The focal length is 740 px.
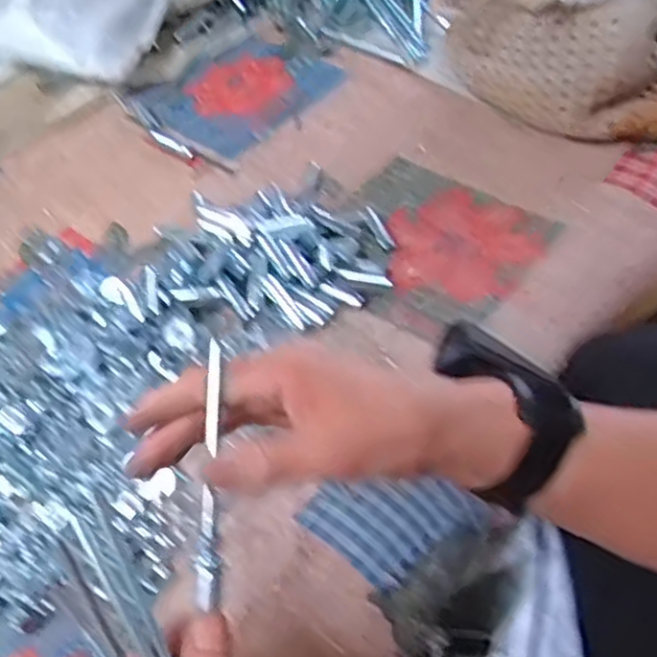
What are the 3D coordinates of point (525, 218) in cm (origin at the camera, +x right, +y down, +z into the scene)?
(15.2, -8.8, 59.5)

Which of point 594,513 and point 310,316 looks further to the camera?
point 310,316

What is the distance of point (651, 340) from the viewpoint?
501 millimetres

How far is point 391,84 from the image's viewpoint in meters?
0.712

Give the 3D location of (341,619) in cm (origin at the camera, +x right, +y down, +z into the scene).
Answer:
(0.5, 14.9, 39.6)

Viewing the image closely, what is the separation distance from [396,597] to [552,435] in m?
0.129

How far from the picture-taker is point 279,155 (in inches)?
24.83

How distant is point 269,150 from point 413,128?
0.133 meters

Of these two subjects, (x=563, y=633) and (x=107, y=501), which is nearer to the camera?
(x=107, y=501)

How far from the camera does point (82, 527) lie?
0.404 metres

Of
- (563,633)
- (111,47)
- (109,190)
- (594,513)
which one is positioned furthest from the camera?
(111,47)

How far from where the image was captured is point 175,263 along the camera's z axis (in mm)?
531

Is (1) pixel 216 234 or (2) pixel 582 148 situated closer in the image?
(1) pixel 216 234

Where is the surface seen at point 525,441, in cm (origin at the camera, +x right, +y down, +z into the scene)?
(8.7, 5.0, 34.9)

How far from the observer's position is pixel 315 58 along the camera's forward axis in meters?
0.745

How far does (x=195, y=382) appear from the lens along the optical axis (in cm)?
35.1

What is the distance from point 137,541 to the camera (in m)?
0.406

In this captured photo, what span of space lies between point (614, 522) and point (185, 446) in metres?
0.212

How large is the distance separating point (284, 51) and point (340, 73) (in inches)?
2.83

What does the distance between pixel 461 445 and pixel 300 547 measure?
0.122m

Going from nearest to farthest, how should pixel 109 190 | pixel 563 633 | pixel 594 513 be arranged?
pixel 594 513
pixel 563 633
pixel 109 190

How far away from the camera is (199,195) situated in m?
0.583

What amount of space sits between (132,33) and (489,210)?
1.223 ft
